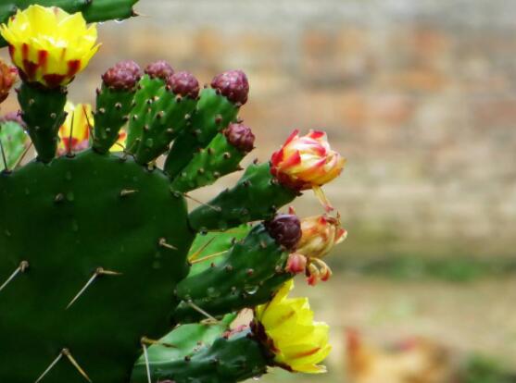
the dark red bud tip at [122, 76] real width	1.4 cm.
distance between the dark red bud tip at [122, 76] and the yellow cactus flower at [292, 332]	11.9 cm.
